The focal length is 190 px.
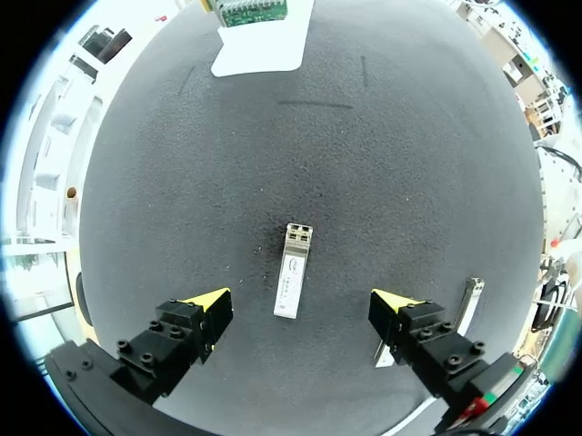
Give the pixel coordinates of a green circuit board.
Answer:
(252,10)

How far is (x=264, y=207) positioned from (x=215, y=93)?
0.361 ft

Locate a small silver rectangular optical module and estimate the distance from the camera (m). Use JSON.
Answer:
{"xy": [291, 272], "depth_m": 0.107}

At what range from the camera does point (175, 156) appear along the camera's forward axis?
0.12 metres

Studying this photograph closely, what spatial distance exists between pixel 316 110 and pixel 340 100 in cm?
2.1

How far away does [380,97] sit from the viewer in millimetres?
115

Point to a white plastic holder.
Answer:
[260, 50]

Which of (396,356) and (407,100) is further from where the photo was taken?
(407,100)

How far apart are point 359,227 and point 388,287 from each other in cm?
4.5

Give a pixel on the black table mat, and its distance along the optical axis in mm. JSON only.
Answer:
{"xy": [383, 163], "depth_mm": 114}

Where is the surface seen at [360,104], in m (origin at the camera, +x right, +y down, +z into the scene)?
(0.044, -0.086, 0.116)

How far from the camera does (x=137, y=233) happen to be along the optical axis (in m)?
0.12

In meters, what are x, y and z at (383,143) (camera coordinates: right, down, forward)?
(0.057, -0.054, 0.114)

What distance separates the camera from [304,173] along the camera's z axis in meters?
0.12

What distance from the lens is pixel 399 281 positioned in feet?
0.36

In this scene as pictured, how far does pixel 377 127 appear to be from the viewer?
4.52 inches

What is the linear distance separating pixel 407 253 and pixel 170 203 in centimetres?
17.2

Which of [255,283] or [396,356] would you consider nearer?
[396,356]

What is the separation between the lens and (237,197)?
0.12 meters

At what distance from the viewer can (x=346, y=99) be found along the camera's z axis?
0.12 m
